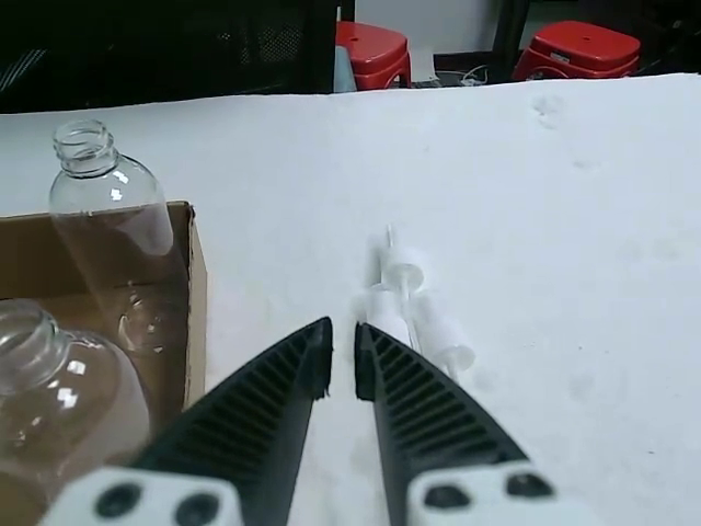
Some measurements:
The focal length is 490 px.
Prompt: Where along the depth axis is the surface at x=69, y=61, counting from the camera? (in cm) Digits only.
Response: 56.0

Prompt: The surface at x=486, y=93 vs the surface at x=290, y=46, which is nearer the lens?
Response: surface at x=486, y=93

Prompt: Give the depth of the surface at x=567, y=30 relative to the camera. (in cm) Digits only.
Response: 167.2

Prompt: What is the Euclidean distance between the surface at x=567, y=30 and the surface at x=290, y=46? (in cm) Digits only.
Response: 142.3

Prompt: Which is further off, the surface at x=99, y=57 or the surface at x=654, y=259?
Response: surface at x=99, y=57

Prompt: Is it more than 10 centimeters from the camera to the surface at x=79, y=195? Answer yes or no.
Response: Yes

